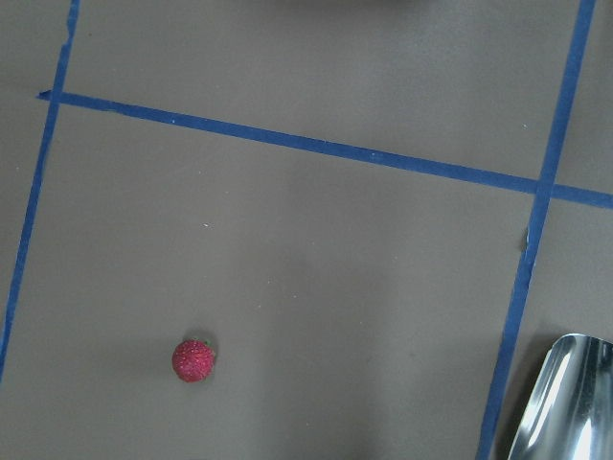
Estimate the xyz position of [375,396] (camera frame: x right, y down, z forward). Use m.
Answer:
(0.053, 0.128, 0.337)

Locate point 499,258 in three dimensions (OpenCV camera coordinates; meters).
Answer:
(0.141, 0.022, 0.323)

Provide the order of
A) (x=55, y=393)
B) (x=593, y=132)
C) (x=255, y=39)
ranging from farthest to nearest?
(x=55, y=393) > (x=255, y=39) > (x=593, y=132)

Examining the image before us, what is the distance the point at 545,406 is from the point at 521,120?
8.04 inches

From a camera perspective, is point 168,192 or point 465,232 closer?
point 465,232

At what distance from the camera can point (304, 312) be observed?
1.139ft

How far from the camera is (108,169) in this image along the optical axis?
14.83 inches

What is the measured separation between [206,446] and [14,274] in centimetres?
22.6

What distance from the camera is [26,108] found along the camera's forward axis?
1.281 feet

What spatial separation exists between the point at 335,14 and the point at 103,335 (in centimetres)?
32.5

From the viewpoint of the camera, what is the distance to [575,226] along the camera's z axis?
0.314 metres

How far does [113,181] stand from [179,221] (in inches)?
2.73

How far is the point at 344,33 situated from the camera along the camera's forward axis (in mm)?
344

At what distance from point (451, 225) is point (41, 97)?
365mm

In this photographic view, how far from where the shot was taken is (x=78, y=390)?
1.243 feet

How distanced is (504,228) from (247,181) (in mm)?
198

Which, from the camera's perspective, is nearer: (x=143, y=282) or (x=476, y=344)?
(x=476, y=344)

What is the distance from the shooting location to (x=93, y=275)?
0.378 m

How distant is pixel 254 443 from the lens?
0.352m

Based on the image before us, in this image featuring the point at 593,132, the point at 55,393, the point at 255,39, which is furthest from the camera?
the point at 55,393

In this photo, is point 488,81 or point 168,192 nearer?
point 488,81

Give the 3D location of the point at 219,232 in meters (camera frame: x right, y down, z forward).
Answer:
(-0.071, 0.003, 0.360)

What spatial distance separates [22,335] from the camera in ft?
1.276
